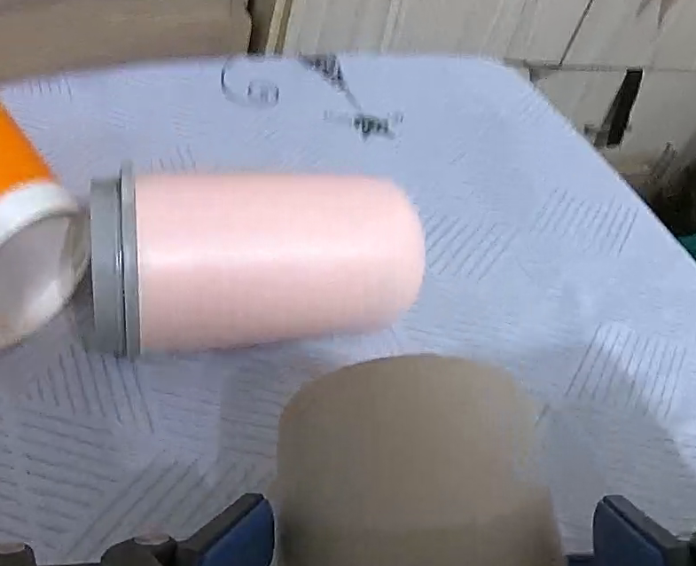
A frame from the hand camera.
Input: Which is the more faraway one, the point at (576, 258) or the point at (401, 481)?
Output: the point at (576, 258)
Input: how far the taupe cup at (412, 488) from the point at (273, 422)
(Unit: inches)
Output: about 4.1 in
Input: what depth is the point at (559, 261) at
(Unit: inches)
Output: about 12.5 in
